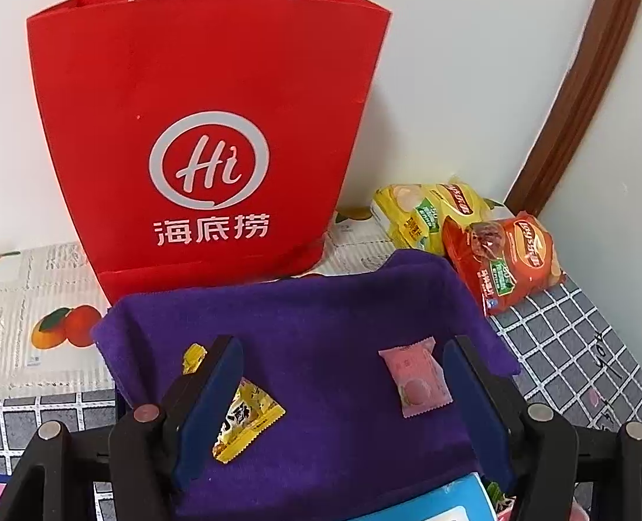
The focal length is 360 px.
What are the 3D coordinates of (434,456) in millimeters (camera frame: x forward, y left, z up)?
(261, -94, -167)

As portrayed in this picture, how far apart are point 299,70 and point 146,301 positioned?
0.221 metres

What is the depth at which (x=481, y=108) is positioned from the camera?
44.8cm

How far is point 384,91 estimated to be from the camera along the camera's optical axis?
1.237ft

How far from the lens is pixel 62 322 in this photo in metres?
0.285

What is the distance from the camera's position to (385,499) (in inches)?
8.03

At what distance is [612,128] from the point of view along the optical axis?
43.1 centimetres

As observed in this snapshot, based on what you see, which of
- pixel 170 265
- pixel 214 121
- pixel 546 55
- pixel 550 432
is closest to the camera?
pixel 550 432

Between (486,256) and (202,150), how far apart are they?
1.009 ft

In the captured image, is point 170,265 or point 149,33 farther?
point 170,265

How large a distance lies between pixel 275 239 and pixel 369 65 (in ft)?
0.549

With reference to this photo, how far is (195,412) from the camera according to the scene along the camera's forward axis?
0.077 metres

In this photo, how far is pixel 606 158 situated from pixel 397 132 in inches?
15.65

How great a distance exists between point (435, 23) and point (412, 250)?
10.42 inches

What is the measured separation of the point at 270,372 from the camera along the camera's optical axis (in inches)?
11.59

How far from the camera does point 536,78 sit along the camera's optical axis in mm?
437

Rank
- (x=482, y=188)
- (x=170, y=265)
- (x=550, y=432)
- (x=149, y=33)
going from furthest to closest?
(x=482, y=188)
(x=170, y=265)
(x=149, y=33)
(x=550, y=432)

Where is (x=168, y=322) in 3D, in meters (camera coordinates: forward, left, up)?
(0.290, 0.133, -0.055)

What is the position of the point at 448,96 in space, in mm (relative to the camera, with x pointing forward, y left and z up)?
(413, -165, 215)

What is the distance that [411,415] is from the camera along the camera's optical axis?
284 mm

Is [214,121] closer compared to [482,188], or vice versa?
[214,121]

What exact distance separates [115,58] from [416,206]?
0.353 metres

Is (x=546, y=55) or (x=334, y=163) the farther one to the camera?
(x=546, y=55)
